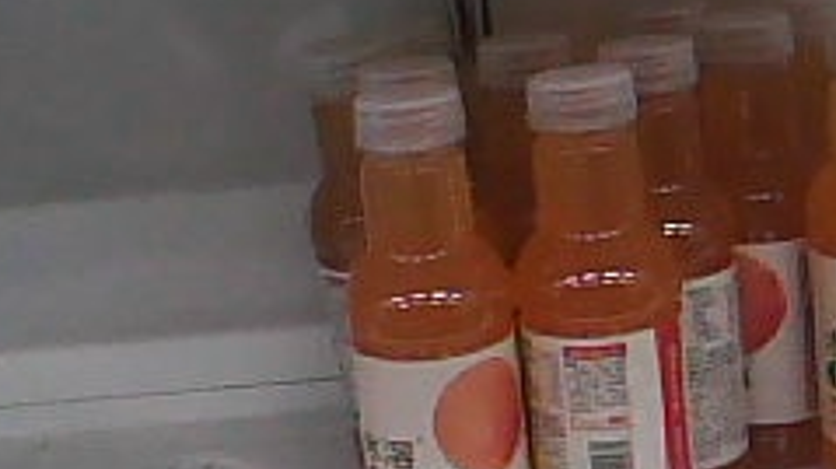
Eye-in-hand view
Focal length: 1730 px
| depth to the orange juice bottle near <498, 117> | 26.8 inches |
